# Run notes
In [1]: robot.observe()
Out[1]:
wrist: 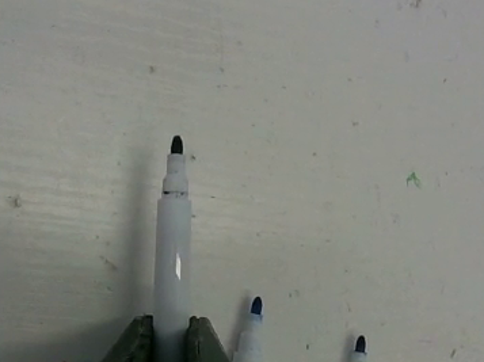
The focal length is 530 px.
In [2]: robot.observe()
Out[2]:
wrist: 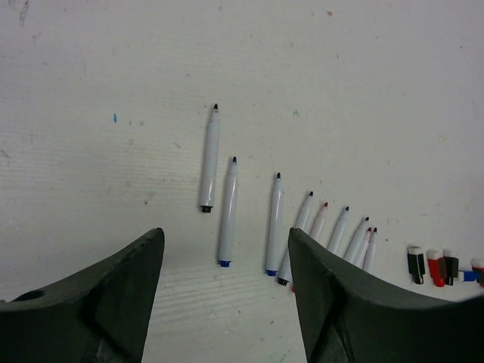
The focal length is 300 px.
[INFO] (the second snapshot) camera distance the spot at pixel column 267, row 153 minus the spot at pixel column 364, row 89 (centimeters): -6.2
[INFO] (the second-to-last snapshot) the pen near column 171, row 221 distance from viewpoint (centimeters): 13.7
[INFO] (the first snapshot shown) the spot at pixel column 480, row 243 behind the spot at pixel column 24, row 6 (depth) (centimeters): 7.4
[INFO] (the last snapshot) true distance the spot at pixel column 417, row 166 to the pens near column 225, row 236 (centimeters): 25.9
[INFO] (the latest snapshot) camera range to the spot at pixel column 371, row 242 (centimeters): 30.4
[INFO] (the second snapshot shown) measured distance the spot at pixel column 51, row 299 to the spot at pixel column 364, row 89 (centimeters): 33.8
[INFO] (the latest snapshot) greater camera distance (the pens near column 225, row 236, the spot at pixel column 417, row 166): spot at pixel column 417, row 166
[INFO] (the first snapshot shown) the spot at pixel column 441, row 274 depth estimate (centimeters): 20.5
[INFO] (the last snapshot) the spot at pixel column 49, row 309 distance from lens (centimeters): 5.6
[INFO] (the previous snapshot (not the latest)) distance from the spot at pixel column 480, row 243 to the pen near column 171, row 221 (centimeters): 14.0
